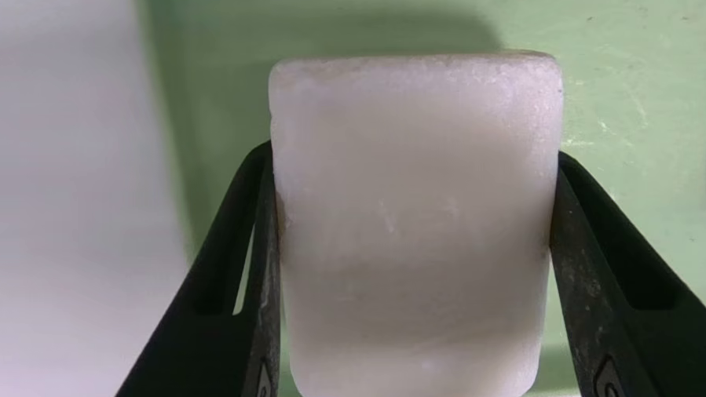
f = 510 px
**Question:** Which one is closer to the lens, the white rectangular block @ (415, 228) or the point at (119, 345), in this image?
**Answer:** The white rectangular block @ (415, 228), by the look of it.

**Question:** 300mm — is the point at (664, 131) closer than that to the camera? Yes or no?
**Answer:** Yes.

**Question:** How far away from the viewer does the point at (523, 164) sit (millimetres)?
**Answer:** Depth: 110mm.

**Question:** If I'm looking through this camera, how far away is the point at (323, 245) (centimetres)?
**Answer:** I'd estimate 11.6cm.

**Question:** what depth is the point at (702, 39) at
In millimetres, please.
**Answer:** Its depth is about 127mm.

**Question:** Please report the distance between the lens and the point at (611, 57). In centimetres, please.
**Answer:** The camera is 12.8cm from the point at (611, 57).

